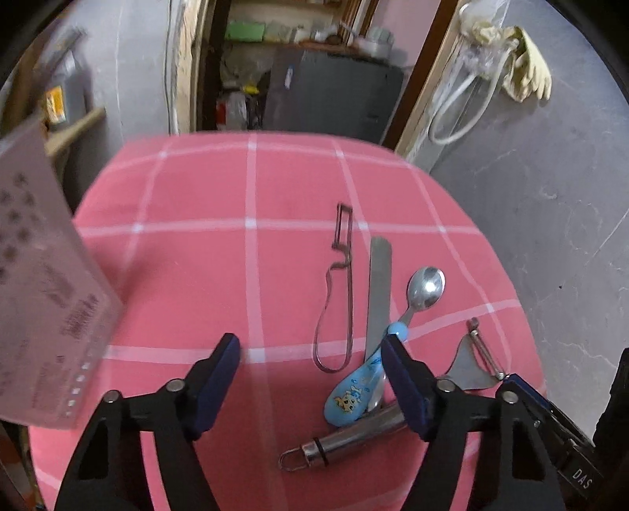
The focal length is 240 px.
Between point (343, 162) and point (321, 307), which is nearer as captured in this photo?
point (321, 307)

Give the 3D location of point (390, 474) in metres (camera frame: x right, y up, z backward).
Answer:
(0.047, -0.118, -0.100)

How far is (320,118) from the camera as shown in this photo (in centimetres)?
89.4

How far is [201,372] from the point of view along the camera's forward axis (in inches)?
3.14

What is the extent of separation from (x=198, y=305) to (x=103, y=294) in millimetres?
65

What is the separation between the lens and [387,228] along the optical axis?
225 millimetres

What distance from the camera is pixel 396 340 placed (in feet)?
0.354

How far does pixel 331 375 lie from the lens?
0.140m

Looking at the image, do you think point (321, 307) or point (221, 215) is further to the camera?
point (221, 215)

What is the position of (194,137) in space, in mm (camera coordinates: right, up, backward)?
(-144, 168, -239)

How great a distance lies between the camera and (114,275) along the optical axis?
140 mm

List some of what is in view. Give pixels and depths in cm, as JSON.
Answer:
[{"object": "peeler", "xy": [371, 428], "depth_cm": 11.0}]

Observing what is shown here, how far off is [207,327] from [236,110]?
1.484 m

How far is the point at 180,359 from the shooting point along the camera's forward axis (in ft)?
0.405

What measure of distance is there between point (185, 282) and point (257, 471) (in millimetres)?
130

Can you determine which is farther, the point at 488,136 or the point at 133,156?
the point at 488,136

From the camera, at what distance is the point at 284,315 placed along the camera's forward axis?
0.517ft

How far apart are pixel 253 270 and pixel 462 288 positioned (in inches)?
7.28
